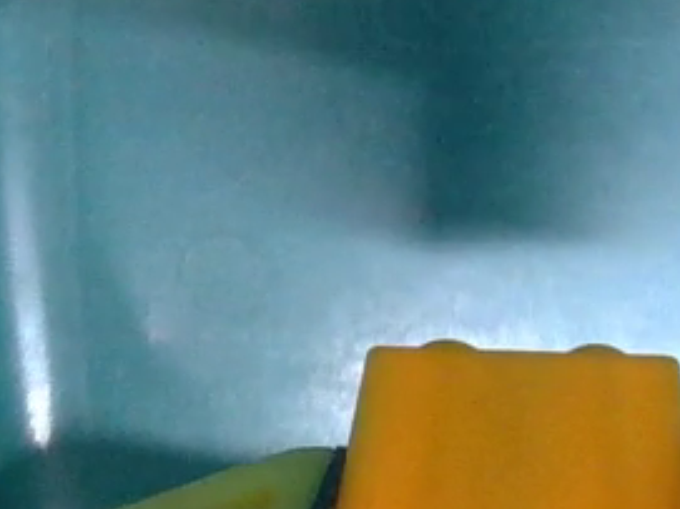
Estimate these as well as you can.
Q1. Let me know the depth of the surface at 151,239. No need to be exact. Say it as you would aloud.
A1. fourteen centimetres

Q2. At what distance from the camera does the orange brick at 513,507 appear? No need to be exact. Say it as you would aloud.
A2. eight centimetres

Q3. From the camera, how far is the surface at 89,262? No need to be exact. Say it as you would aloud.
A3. fourteen centimetres

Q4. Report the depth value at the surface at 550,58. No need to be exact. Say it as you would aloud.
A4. twelve centimetres

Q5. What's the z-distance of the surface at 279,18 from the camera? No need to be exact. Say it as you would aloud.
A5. twelve centimetres

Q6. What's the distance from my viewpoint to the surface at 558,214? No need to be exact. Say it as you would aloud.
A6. thirteen centimetres

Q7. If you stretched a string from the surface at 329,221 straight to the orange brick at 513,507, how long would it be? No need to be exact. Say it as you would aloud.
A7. six centimetres

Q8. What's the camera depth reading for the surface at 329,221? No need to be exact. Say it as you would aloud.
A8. thirteen centimetres

